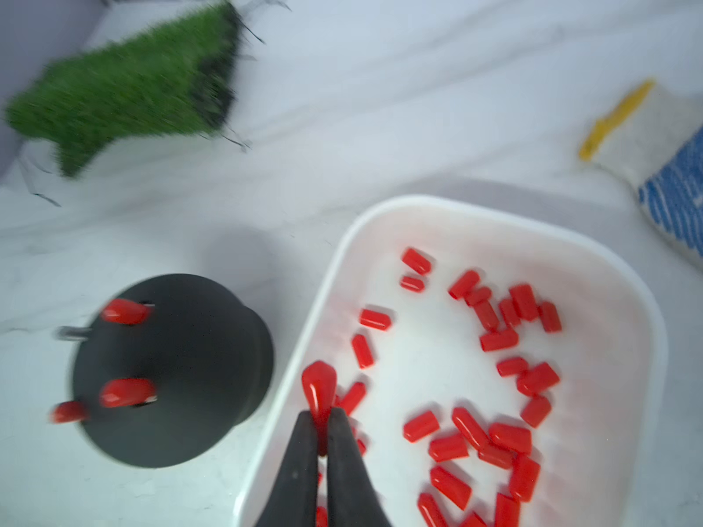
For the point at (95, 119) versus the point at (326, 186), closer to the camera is the point at (326, 186).
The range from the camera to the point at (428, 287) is 23.9 cm.
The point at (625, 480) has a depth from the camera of 14.3 cm.
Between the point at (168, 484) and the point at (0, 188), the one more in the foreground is the point at (168, 484).
